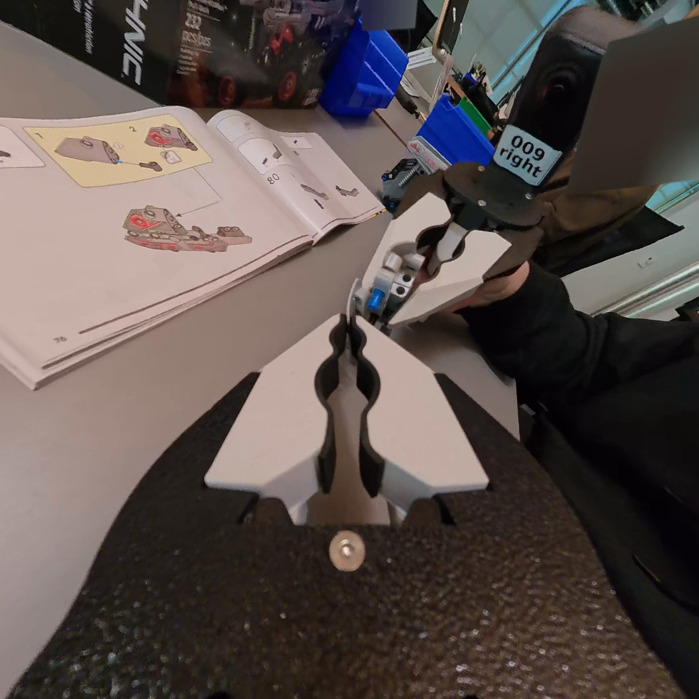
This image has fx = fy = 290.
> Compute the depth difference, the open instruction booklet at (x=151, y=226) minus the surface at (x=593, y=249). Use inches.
-35.8
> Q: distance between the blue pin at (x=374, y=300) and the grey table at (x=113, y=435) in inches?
4.8
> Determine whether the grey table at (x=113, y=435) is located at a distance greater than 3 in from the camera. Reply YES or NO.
YES
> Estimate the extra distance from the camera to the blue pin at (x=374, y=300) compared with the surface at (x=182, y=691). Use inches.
4.1
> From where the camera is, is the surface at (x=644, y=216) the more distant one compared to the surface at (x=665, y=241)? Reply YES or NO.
NO
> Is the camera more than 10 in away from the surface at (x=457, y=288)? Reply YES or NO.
NO
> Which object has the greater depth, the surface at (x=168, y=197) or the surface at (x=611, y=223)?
surface at (x=611, y=223)
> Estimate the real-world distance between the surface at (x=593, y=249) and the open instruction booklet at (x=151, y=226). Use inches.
54.7
